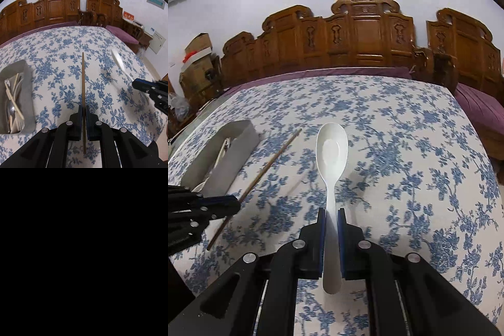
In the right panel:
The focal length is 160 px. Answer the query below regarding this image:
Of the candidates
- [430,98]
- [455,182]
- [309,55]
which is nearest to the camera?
[455,182]

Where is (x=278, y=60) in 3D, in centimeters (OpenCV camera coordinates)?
(-52.5, -101.0, 117.2)

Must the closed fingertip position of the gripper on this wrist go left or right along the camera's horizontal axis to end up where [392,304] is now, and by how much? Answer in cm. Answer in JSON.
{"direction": "right", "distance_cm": 2.4}

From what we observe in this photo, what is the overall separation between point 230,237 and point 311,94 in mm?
454

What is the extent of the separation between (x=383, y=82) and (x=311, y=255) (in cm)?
58.0

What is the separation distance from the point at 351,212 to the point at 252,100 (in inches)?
24.94

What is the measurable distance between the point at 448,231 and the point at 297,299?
0.212m

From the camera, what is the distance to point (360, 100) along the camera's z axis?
0.406 metres

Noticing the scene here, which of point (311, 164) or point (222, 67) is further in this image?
point (222, 67)

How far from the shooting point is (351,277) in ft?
0.211

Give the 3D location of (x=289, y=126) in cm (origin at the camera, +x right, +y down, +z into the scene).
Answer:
(-11.1, -10.1, 36.4)

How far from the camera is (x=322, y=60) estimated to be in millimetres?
1083

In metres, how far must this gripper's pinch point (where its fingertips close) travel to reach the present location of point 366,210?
0.090

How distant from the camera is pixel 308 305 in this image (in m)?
0.131

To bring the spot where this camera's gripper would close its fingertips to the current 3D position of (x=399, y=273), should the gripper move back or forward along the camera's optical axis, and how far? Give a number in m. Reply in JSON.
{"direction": "back", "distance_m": 0.065}

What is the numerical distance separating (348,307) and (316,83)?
2.112 ft

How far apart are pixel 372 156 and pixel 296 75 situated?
3.697 feet

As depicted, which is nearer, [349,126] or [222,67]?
[349,126]

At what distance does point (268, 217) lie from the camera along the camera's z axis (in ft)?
0.702

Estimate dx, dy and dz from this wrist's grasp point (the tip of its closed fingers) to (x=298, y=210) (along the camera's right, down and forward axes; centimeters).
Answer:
(-5.1, 1.8, 9.0)

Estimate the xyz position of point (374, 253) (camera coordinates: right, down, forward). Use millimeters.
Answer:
(20, 43, 70)

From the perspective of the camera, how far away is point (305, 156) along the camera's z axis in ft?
0.940

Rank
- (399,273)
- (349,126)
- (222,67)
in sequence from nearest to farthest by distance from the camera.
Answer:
1. (399,273)
2. (349,126)
3. (222,67)

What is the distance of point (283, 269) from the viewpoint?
0.058m

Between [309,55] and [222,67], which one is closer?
[309,55]

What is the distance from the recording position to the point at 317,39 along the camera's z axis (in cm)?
98.8

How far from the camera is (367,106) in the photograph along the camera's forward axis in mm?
379
